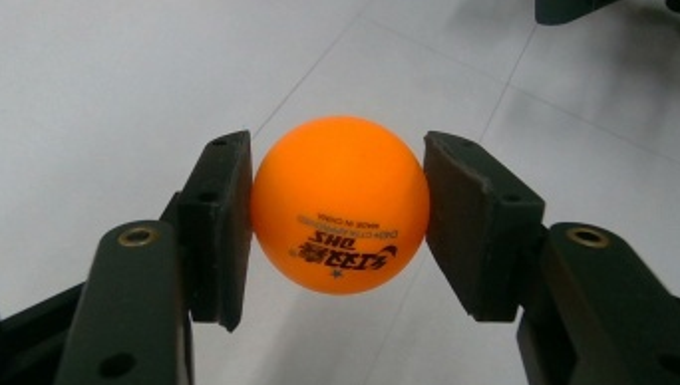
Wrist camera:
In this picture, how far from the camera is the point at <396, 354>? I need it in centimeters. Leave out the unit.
15.8
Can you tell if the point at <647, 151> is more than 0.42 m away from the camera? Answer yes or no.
No
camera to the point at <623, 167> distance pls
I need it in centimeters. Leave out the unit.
22.3
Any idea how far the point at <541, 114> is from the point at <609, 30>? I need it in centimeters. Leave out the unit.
9.9
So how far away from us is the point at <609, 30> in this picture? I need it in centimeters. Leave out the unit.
28.3
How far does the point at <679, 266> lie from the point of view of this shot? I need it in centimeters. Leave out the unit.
19.7
